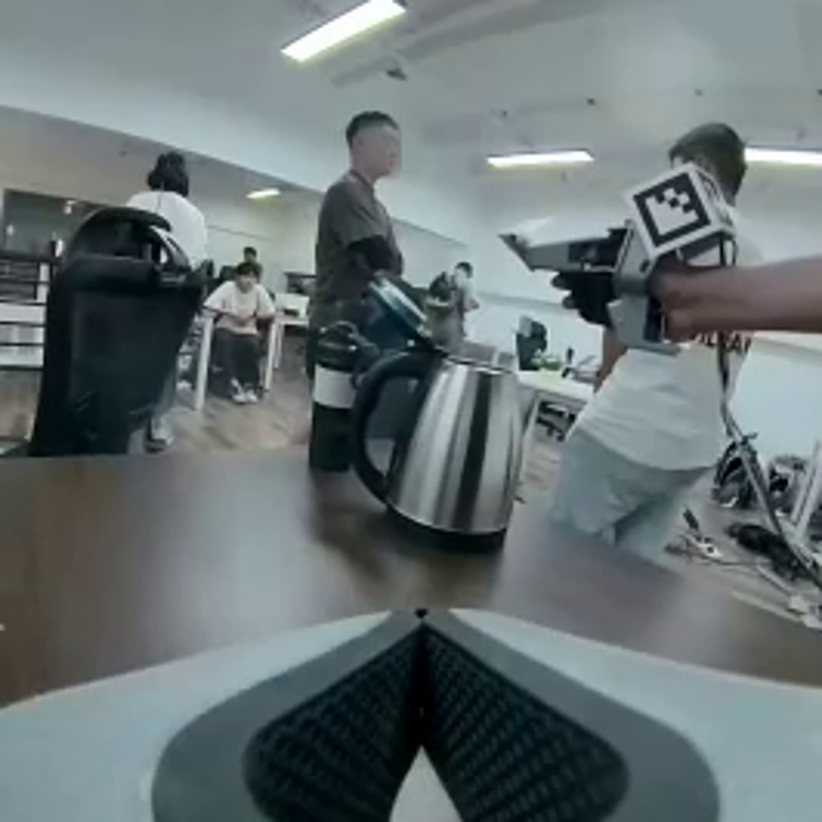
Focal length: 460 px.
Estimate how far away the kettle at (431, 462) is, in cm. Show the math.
Real size ≈ 20.1 cm
Edge pixels: (410, 531), (463, 359)
Size in pixels = √((463 − 410)² + (531 − 359)²) = 180 px
Distance from the camera = focal length × real size ÷ size in pixels = 460 × 20.1 ÷ 180 = 51.4 cm
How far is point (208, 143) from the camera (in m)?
3.890
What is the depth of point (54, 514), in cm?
38.5
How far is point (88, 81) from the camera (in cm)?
294.5
